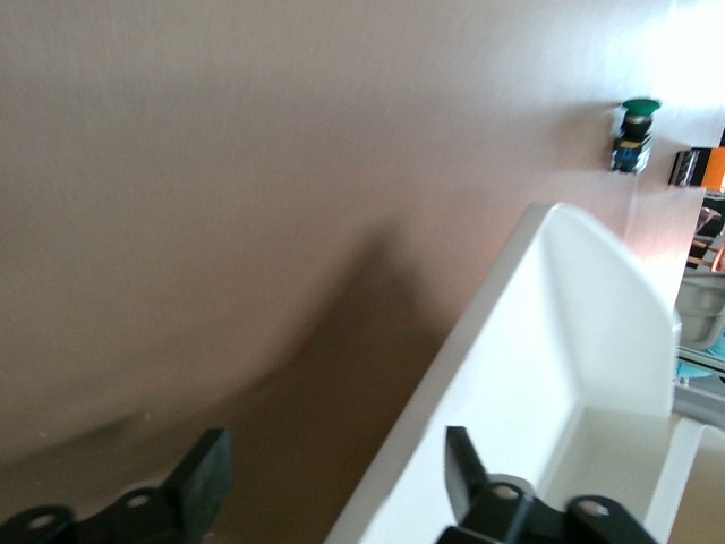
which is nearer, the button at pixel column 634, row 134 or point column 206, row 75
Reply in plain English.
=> Between point column 206, row 75 and the button at pixel column 634, row 134, the nearer to the camera turns out to be point column 206, row 75.
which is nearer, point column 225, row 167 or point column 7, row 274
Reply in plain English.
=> Between point column 7, row 274 and point column 225, row 167, the nearer to the camera turns out to be point column 7, row 274.
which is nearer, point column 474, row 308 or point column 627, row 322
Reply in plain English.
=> Between point column 627, row 322 and point column 474, row 308, the nearer to the camera turns out to be point column 474, row 308.
